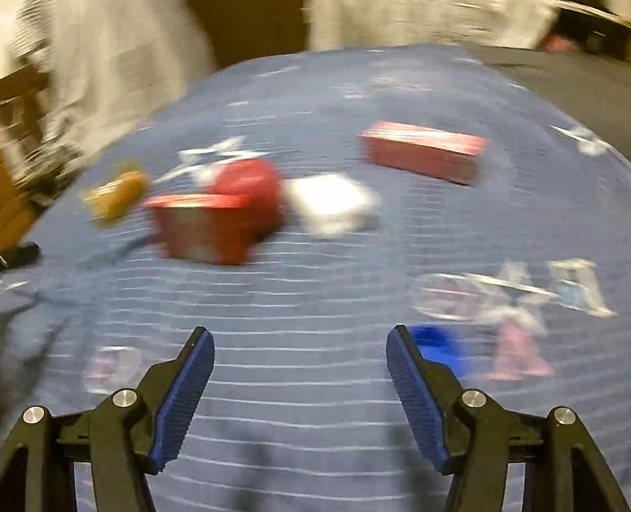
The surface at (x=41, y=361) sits 0.194 m from the camera.
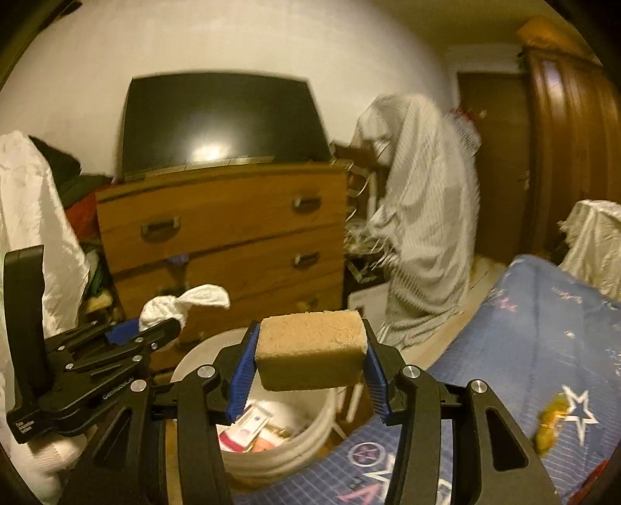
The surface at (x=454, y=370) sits 0.314 m from the camera.
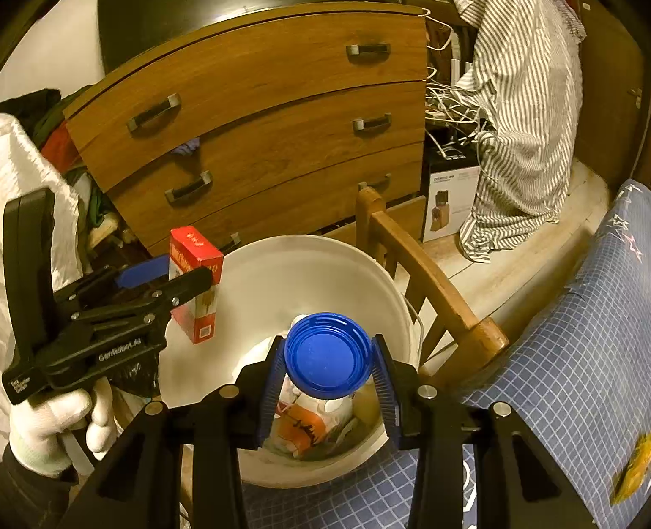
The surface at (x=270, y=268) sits 0.287 m from the camera.
